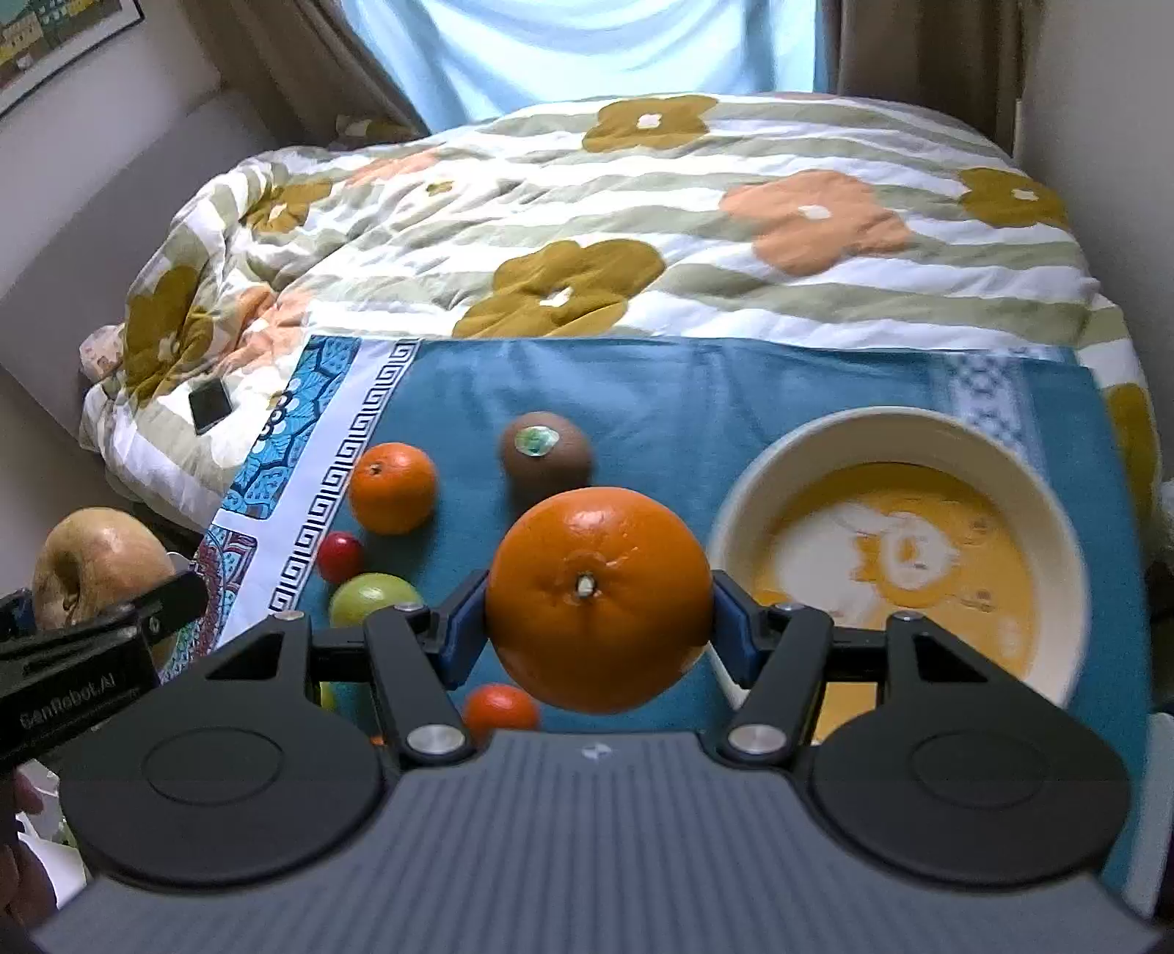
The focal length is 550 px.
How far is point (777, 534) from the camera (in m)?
0.27
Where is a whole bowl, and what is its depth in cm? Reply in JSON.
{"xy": [870, 435], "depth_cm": 27.3}
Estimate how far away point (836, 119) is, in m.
0.87
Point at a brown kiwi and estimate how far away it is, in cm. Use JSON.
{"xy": [548, 459], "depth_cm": 29.9}
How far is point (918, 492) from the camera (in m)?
0.27
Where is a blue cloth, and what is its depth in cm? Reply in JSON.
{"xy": [467, 61], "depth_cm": 127.9}
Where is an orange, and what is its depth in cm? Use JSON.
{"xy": [601, 584], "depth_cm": 11.1}
